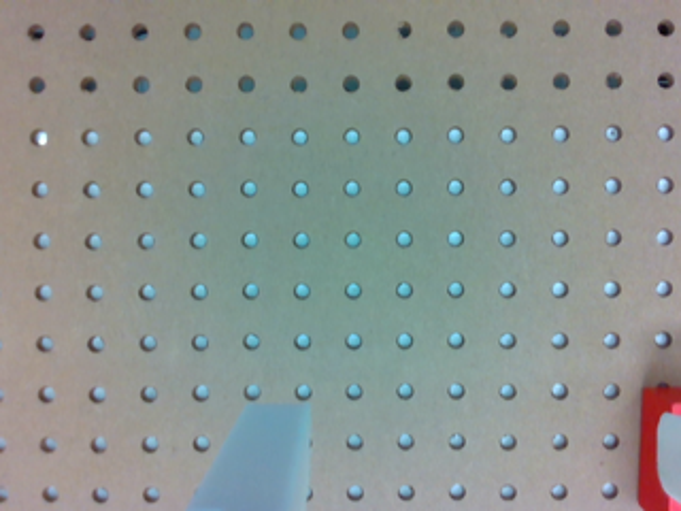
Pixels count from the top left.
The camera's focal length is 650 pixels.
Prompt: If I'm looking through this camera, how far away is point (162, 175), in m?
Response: 0.316 m

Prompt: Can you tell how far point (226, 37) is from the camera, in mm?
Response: 312 mm

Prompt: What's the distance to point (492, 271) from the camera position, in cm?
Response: 31.7 cm

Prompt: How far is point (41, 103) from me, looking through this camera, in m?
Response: 0.315 m

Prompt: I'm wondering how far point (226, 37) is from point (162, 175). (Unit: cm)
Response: 7.3 cm

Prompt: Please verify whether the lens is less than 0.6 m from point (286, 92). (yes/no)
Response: Yes

